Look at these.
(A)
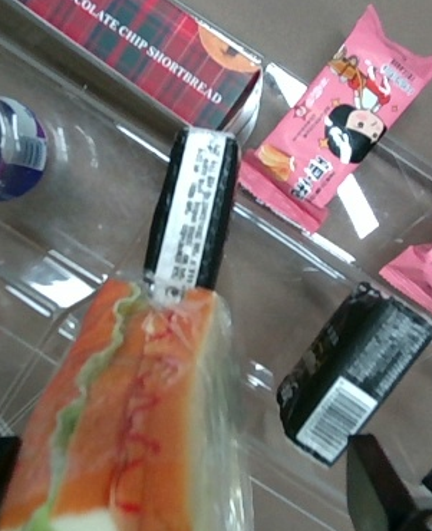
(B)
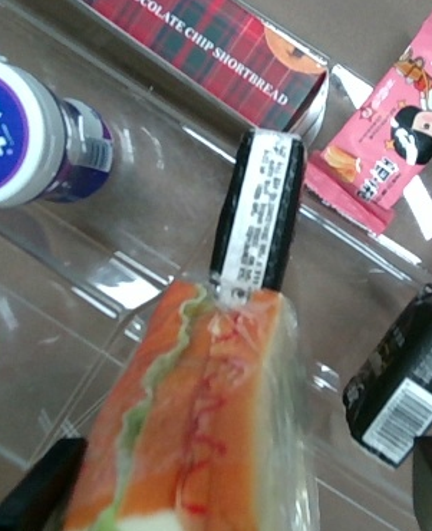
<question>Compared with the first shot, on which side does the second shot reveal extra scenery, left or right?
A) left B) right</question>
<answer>A</answer>
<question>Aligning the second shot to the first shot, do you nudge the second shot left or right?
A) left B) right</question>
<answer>A</answer>
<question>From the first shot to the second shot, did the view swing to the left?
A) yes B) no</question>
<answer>A</answer>
